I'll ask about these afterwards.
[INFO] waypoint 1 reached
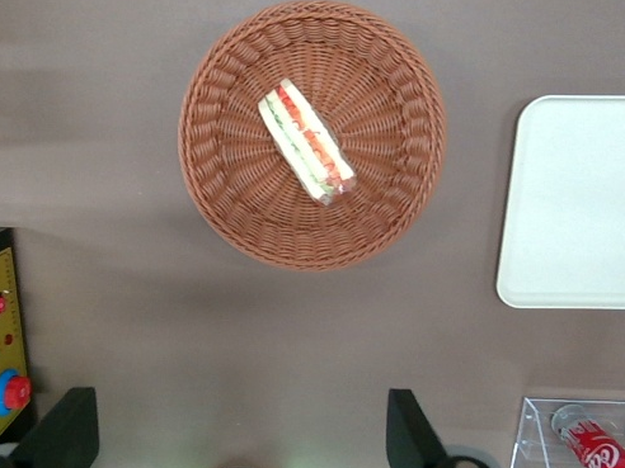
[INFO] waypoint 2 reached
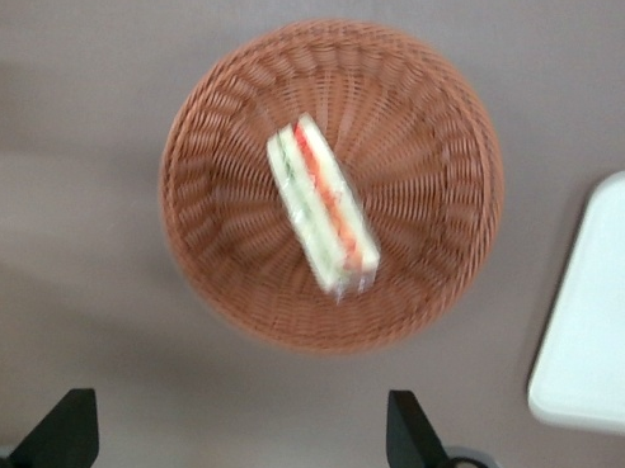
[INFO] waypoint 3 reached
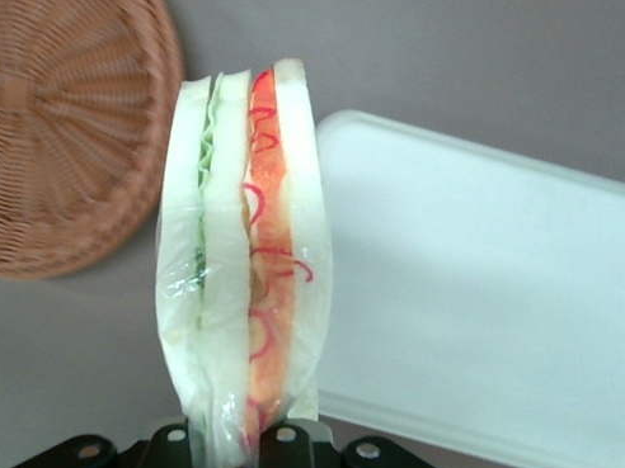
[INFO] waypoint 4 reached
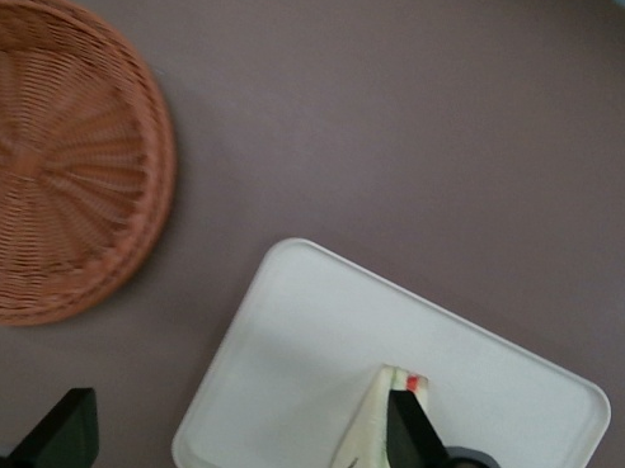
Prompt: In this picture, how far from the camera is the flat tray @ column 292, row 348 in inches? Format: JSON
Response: {"result_in": 19}

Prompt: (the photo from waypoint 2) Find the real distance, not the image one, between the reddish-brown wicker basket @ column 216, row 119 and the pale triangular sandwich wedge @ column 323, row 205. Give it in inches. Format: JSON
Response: {"result_in": 5}

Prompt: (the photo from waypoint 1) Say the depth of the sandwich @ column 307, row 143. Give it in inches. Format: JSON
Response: {"result_in": 20}

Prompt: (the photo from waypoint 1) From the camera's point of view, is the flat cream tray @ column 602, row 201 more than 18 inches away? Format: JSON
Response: {"result": true}

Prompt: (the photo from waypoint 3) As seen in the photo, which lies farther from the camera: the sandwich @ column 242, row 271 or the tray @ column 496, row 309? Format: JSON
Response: {"result": "tray"}

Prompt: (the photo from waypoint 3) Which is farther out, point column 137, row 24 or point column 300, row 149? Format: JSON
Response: {"result": "point column 137, row 24"}

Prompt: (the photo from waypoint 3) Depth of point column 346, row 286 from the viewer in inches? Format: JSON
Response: {"result_in": 17}

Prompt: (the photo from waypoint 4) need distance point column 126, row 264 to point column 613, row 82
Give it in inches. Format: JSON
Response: {"result_in": 19}

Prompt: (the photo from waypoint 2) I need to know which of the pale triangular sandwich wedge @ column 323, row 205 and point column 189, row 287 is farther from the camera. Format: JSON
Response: {"result": "point column 189, row 287"}

